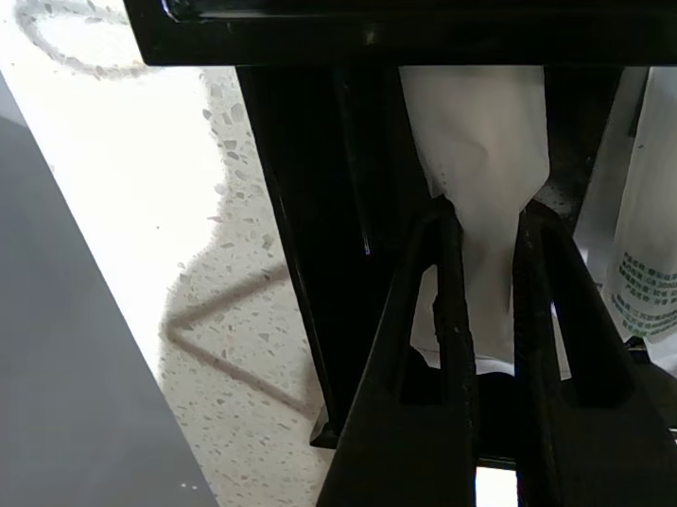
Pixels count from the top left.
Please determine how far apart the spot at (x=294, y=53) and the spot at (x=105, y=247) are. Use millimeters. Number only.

158

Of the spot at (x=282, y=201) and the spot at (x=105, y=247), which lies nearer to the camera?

spot at (x=282, y=201)

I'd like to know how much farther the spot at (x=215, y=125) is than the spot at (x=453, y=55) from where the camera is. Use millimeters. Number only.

104

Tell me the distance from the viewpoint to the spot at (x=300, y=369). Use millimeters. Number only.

247

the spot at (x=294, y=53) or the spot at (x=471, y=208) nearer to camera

spot at (x=294, y=53)

